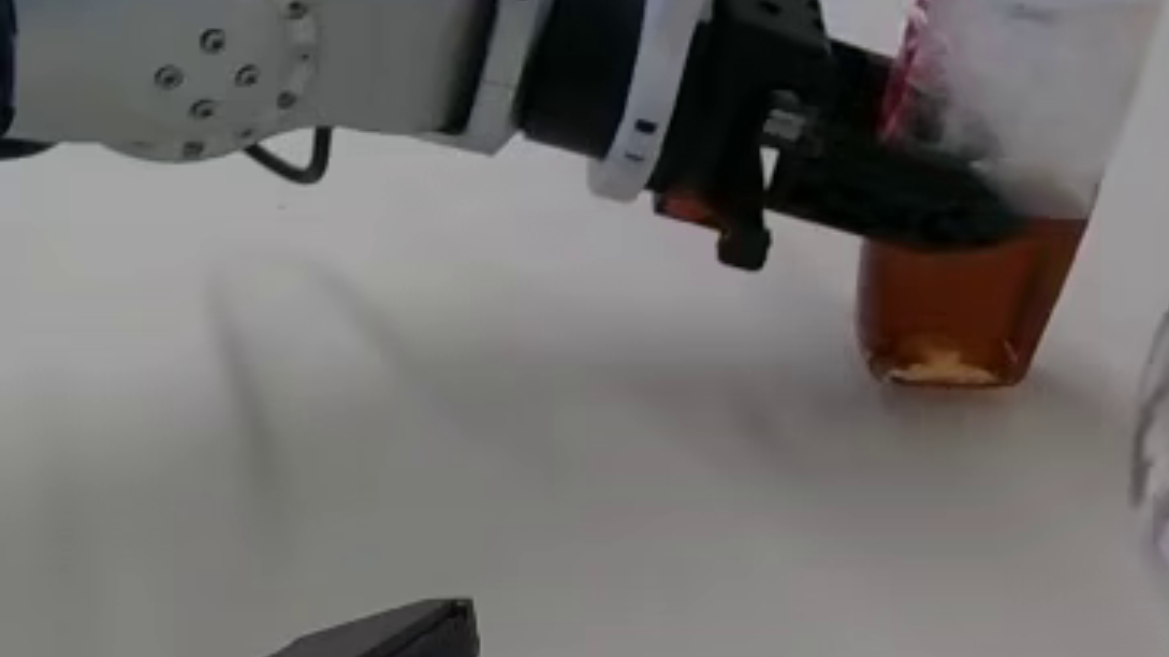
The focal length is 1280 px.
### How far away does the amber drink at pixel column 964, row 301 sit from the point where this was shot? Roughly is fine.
That's 39 centimeters.

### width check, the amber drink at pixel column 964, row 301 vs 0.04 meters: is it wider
Yep.

